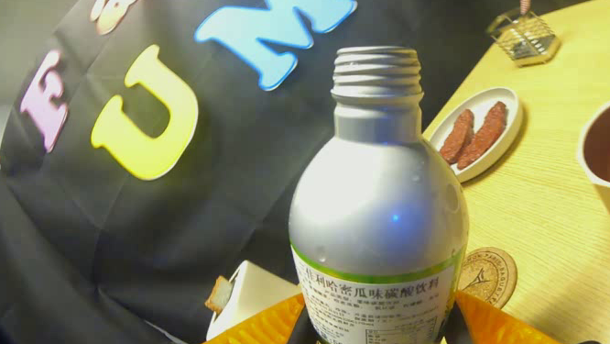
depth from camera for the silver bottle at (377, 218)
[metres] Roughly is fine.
0.08 metres
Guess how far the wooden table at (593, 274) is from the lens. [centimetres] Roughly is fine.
14 centimetres
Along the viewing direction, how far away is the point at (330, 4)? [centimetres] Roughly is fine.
68 centimetres
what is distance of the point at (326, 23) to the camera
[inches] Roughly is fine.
27 inches
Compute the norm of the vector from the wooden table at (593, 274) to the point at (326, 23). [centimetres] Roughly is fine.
79 centimetres
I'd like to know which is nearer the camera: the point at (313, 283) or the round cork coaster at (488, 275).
the point at (313, 283)
